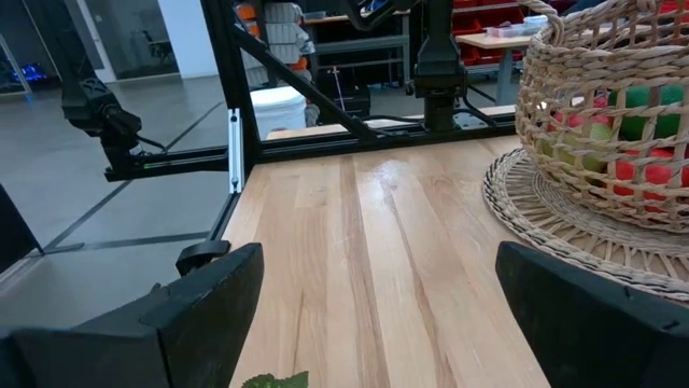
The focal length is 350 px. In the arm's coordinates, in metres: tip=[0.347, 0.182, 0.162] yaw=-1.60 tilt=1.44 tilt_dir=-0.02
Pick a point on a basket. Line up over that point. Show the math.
Basket: pixel (601, 116)
Going straight down, the gripper lands: below the image
Error right in the image ≈ 0.217 m
Error up in the image ≈ 0.220 m
Image right, in the arm's axes = (cos(yaw), sin(yaw)) = (cos(-1.60), sin(-1.60)) = (-0.029, -1.000)
Image up, in the arm's axes = (-sin(yaw), cos(yaw)) = (1.000, -0.029)
Move = error right × image right + error up × image up = 0.217 × (-0.029, -1.000) + 0.220 × (1.000, -0.029) = (0.214, -0.223) m
New position = tip + move = (0.347, 0.182) + (0.214, -0.223) = (0.561, -0.041) m
Distance to move = √(0.214² + (-0.223)²) = 0.309 m
Already lined up (within 0.02 m)? 0.309 ≥ 0.02, so no
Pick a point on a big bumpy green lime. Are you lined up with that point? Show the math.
Big bumpy green lime: pixel (637, 92)
Going straight down, the gripper lands: below the image
Error right in the image ≈ 0.234 m
Error up in the image ≈ 0.207 m
Image right, in the arm's axes = (cos(yaw), sin(yaw)) = (cos(-1.60), sin(-1.60)) = (-0.029, -1.000)
Image up, in the arm's axes = (-sin(yaw), cos(yaw)) = (1.000, -0.029)
Move = error right × image right + error up × image up = 0.234 × (-0.029, -1.000) + 0.207 × (1.000, -0.029) = (0.200, -0.240) m
New position = tip + move = (0.347, 0.182) + (0.200, -0.240) = (0.547, -0.058) m
Distance to move = √(0.200² + (-0.240)²) = 0.312 m
Lined up (within 0.02 m)? 0.312 ≥ 0.02, so no
